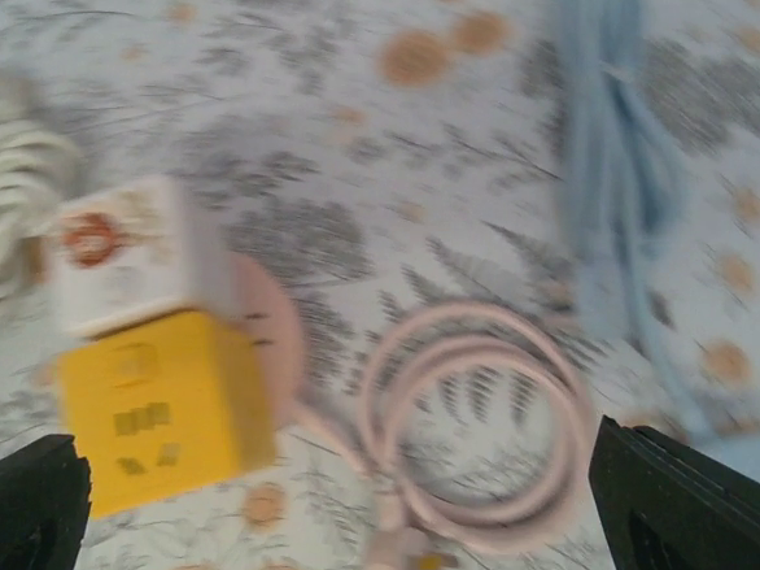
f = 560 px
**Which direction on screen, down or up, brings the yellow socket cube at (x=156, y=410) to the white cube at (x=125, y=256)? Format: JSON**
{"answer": "up"}

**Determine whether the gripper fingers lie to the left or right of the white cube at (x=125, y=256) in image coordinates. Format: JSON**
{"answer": "right"}

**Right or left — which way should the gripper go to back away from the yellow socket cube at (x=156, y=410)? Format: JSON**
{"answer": "right"}

